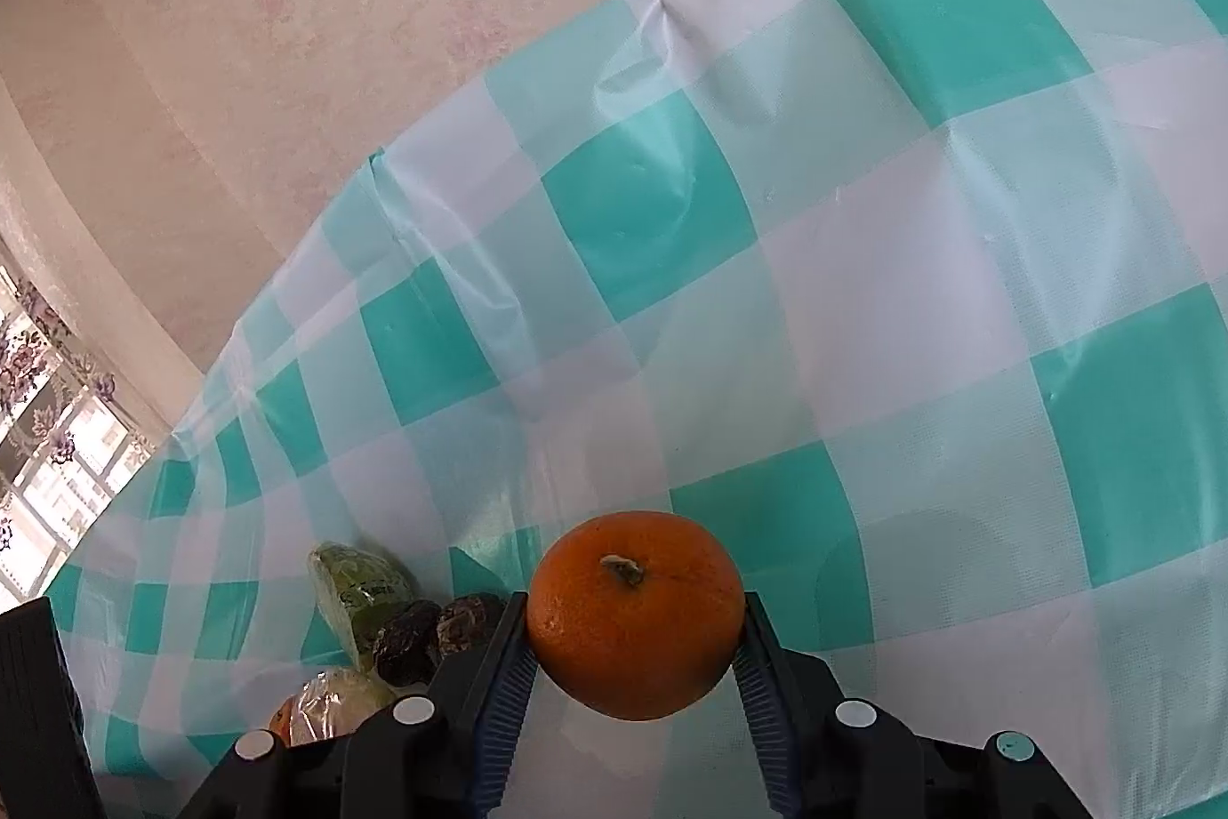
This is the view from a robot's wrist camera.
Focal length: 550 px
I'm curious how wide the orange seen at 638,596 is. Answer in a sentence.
Width-wise, the orange seen at 638,596 comes in at 4.2 centimeters.
